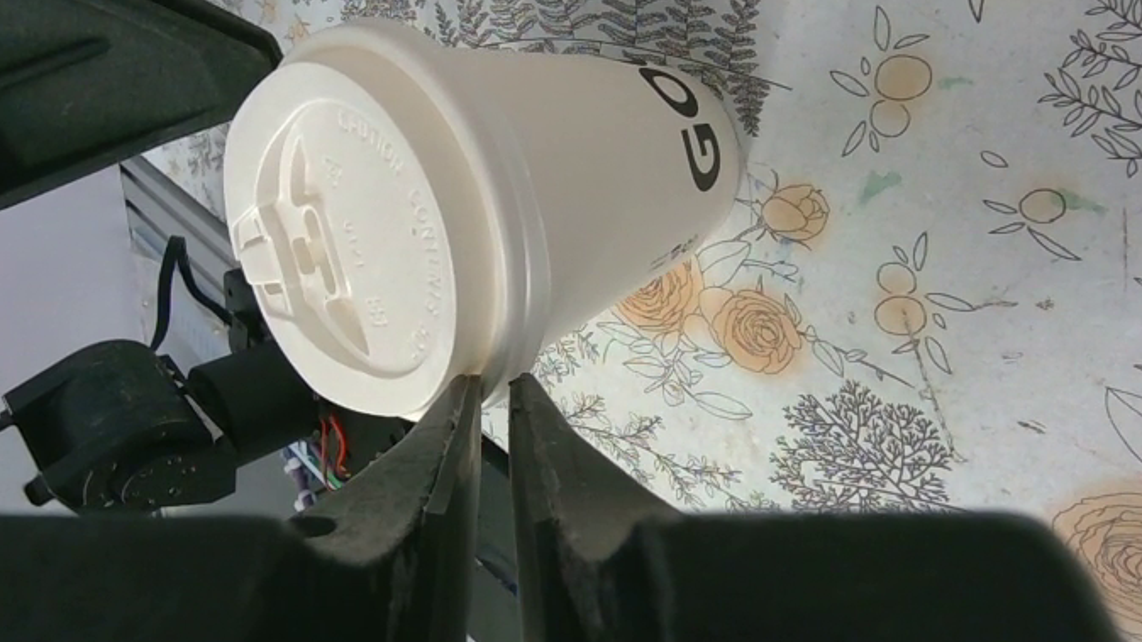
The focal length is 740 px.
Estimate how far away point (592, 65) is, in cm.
18.9
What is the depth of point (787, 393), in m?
0.224
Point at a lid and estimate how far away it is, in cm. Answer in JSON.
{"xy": [334, 210], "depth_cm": 15.7}
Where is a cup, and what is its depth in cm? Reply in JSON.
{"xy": [468, 187], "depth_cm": 13.3}
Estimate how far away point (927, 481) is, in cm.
20.0
